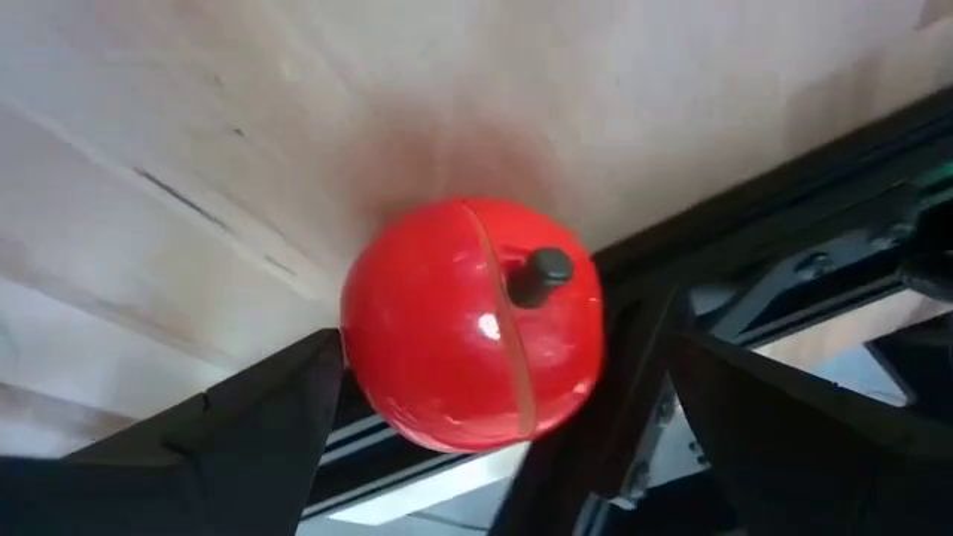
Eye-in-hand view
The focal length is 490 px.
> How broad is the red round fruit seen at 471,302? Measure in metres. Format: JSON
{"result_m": 0.053}
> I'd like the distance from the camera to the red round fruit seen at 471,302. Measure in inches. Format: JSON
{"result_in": 3.5}
